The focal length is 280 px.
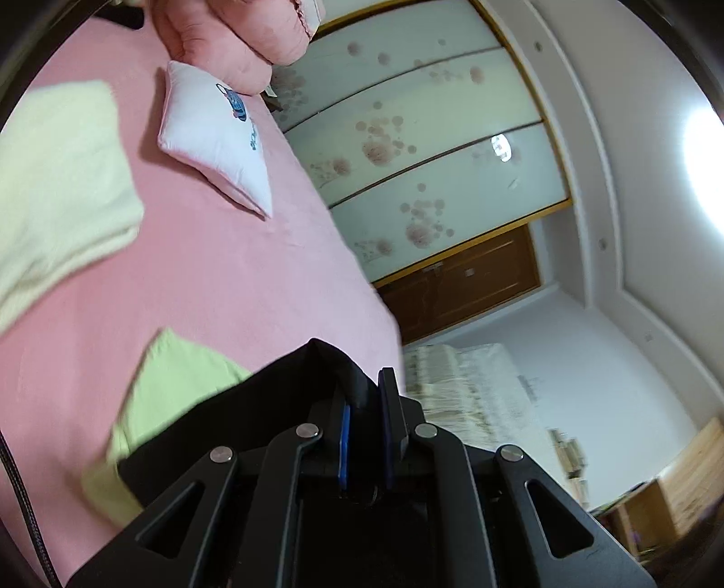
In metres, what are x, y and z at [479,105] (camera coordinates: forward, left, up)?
(1.473, -0.861, 1.451)

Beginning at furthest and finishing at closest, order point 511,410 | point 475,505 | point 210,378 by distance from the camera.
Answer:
point 511,410, point 210,378, point 475,505

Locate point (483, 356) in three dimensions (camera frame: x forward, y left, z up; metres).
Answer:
(2.054, -0.992, -0.392)

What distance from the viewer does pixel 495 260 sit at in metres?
2.678

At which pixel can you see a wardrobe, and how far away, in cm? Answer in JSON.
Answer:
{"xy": [430, 149], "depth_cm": 169.8}

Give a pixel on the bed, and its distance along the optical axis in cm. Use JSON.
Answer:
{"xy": [217, 271], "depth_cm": 44.9}

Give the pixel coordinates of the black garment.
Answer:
(235,420)

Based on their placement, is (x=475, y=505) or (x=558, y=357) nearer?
(x=475, y=505)

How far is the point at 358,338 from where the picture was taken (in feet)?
3.292

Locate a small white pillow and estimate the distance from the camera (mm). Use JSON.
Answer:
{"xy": [217, 140], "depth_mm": 402}

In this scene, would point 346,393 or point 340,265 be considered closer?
point 346,393

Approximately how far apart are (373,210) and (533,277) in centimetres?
209.0

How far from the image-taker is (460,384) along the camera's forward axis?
179.2 cm

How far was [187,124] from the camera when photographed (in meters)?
0.342

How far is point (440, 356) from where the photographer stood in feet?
6.821

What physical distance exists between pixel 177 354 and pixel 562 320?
3.139 meters

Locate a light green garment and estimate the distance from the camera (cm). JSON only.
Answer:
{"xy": [177, 380], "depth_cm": 28.6}

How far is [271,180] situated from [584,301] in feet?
10.189

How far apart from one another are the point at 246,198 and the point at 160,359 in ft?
1.265

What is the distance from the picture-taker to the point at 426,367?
79.86 inches

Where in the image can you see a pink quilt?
(235, 35)

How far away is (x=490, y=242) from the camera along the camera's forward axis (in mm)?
2574

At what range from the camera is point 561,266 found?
2.548 meters
